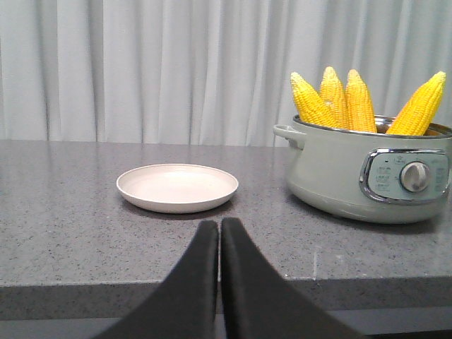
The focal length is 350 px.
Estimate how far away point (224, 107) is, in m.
0.978
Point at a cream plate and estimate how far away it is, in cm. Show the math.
Location: (164, 187)
Edge pixels: (118, 188), (236, 188)
Apparent span = 236 - 118 = 118 px
Actual span ≈ 19.0 cm
Distance from the camera = focal length * actual span / apparent span = 350 * 19.0 / 118 = 56.4 cm
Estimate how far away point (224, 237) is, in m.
0.101
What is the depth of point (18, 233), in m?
0.441
